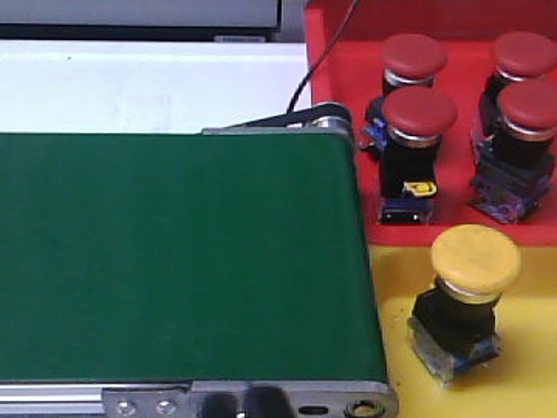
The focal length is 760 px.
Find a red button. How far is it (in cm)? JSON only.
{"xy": [525, 54], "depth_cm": 42.5}
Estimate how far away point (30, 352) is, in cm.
30.1
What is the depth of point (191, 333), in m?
0.308
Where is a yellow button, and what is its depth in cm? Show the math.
Position in the image: (477, 259)
Endpoints: (432, 251), (519, 268)
Span in pixels = √((519 − 432)² + (268 − 251)²) = 89 px
Actual span ≈ 3.6 cm
Depth = focal length × actual span / span in pixels = 760 × 3.6 / 89 = 30.7 cm
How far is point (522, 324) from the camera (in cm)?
39.4
